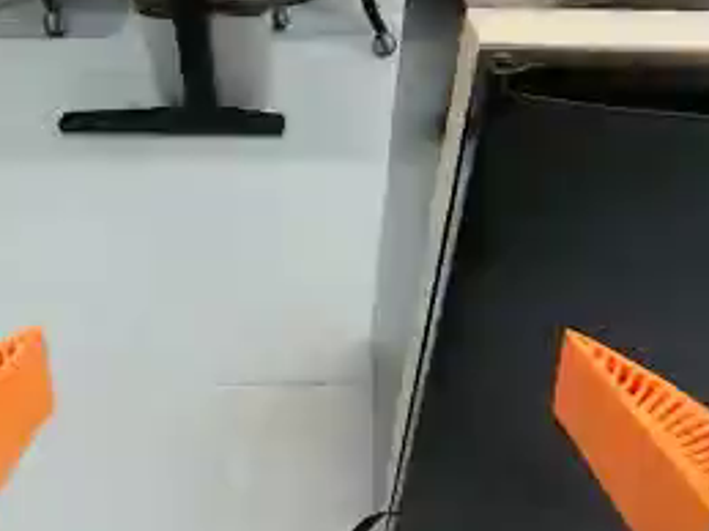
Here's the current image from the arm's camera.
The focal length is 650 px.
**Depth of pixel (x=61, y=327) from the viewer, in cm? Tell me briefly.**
Pixel (x=61, y=327) sits 119.0 cm from the camera.

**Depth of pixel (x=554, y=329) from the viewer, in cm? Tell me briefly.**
Pixel (x=554, y=329) sits 55.2 cm from the camera.

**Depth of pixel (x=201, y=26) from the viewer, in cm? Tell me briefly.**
Pixel (x=201, y=26) sits 134.7 cm from the camera.

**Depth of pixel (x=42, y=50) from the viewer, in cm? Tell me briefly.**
Pixel (x=42, y=50) sits 187.4 cm from the camera.

